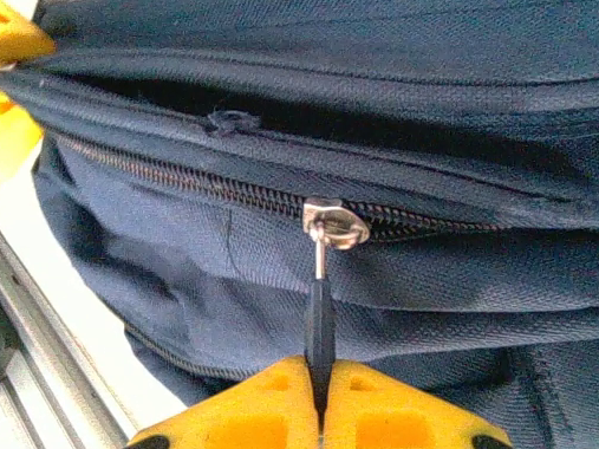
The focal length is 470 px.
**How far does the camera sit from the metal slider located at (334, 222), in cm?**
9.4 cm.

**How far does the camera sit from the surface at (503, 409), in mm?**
108 mm.

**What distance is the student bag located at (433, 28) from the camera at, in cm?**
10.5 cm.

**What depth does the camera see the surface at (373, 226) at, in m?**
0.096 m.

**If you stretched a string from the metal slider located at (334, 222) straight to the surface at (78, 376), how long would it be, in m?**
0.291 m.

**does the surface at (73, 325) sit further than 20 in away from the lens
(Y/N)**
N.

